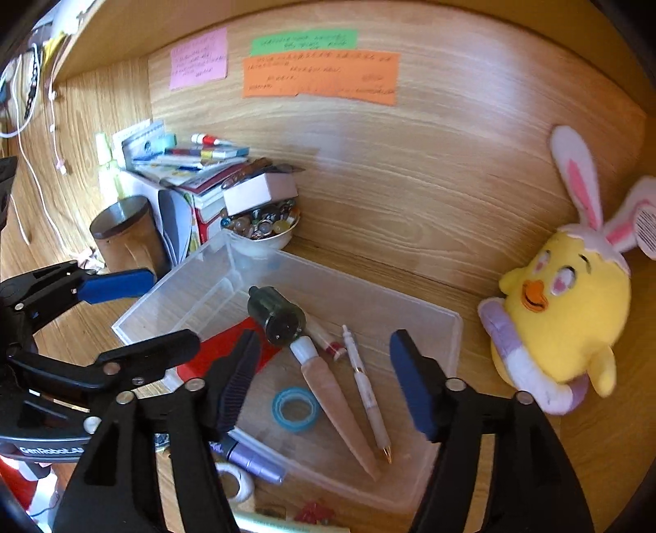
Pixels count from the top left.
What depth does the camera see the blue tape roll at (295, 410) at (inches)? 7.7 in
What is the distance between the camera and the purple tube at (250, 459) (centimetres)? 14.8 cm
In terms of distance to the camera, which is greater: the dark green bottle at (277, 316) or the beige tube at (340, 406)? the dark green bottle
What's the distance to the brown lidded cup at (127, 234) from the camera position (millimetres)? 225 mm
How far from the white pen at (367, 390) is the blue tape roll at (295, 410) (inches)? 2.6 in
